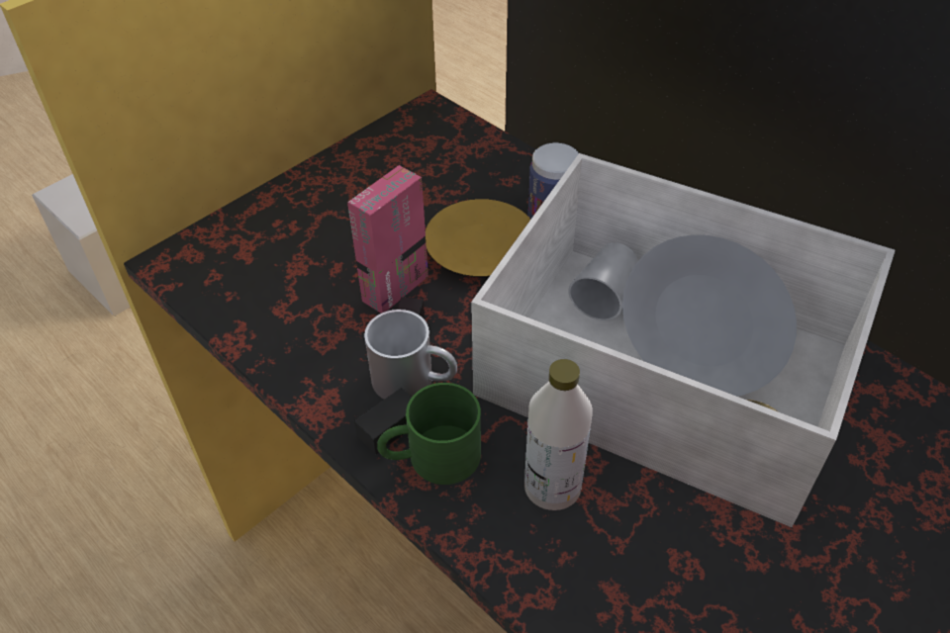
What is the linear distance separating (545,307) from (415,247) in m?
0.194

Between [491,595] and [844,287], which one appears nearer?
[491,595]

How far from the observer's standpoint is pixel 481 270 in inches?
49.49

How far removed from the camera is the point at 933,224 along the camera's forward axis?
1259mm

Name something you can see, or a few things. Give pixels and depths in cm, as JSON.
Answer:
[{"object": "plate", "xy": [474, 235], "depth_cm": 131.5}, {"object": "mug", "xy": [439, 422], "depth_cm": 108.3}]

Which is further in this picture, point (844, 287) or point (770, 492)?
point (844, 287)

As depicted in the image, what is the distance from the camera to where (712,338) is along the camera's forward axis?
3.525 feet

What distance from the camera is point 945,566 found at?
3.163 ft

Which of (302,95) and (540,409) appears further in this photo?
(302,95)

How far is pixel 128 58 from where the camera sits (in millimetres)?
1127

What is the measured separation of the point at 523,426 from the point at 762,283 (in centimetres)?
33.9

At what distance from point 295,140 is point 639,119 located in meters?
0.589

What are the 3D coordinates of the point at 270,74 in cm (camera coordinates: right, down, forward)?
(-29.6, -35.1, 130.3)

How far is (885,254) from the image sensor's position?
105.0 cm

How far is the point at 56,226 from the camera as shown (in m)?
2.219

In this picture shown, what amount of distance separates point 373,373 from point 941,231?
81.5cm

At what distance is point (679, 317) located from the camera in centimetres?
108.2

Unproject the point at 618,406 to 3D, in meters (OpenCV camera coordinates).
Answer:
(0.160, 0.099, 0.998)
